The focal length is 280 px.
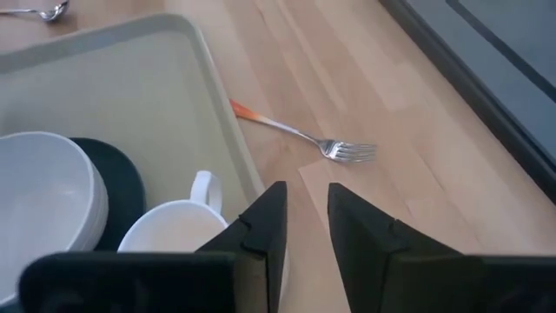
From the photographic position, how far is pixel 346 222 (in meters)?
0.08

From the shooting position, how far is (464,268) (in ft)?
0.12

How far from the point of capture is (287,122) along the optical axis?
362 millimetres

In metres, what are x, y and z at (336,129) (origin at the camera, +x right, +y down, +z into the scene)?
(0.073, -0.033, 0.355)

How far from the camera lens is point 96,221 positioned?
24.3cm

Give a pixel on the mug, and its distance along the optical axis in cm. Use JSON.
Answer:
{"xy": [178, 228], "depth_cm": 21.9}

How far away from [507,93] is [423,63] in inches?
4.35

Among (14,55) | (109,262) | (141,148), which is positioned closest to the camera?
(109,262)

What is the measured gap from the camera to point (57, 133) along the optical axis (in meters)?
0.36

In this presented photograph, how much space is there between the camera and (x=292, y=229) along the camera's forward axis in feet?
0.98

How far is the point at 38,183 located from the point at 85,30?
0.26 metres

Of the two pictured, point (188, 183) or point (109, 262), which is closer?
point (109, 262)

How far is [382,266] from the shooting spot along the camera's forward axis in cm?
6.1

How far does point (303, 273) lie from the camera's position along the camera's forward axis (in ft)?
0.91

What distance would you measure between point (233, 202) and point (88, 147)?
7.00 inches

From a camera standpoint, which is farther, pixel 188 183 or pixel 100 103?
pixel 100 103

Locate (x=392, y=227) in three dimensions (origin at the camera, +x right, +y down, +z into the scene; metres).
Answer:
(0.029, 0.018, 0.071)

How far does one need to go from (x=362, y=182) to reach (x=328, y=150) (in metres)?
0.05
